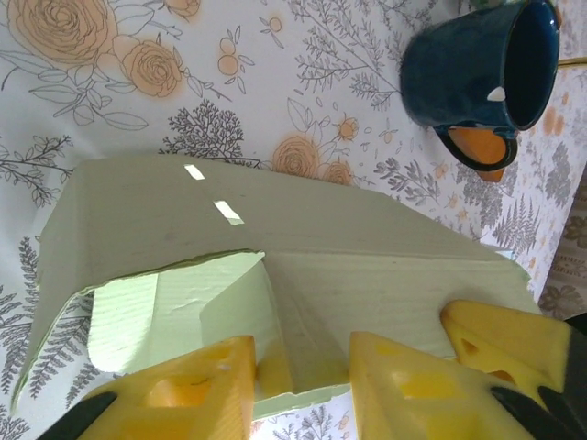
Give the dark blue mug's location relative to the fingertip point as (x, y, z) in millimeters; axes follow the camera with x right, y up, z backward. (123, 139, -144)
